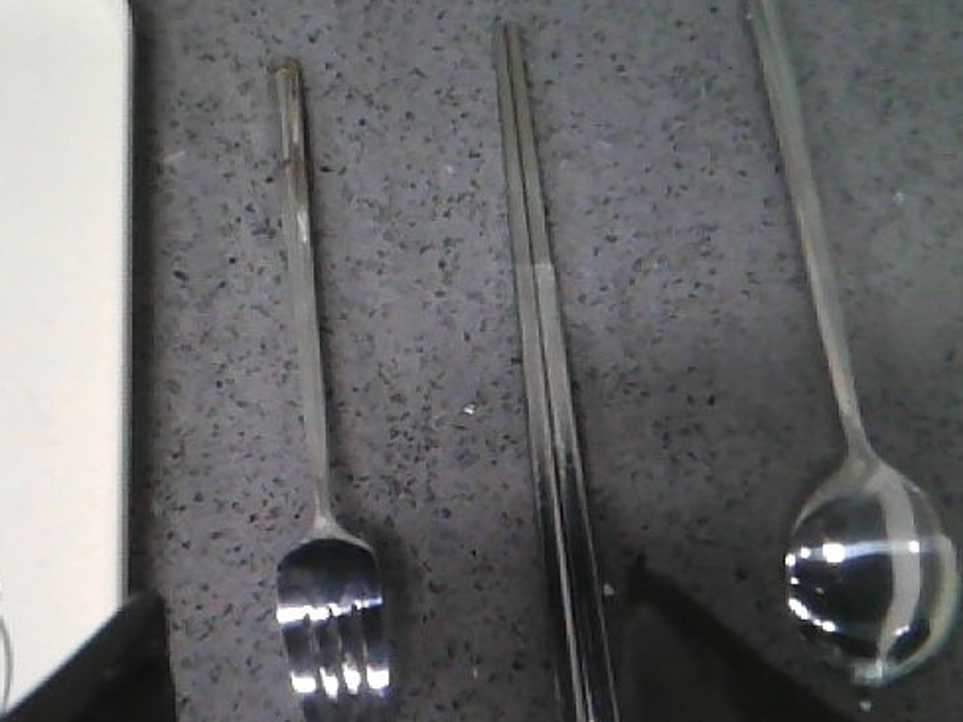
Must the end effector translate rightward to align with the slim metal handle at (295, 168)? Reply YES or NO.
NO

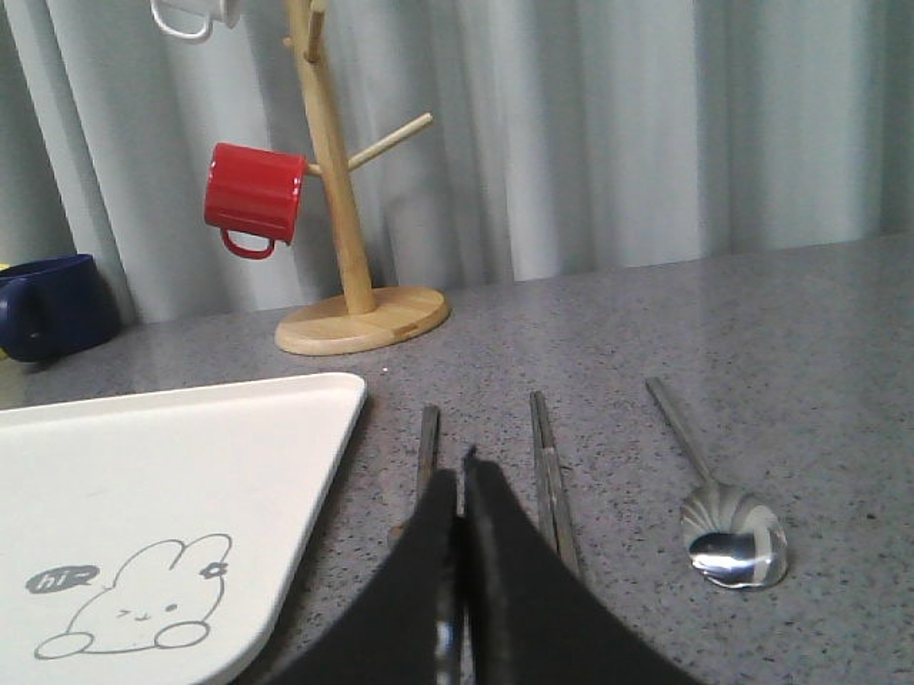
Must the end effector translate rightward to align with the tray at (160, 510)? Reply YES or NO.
NO

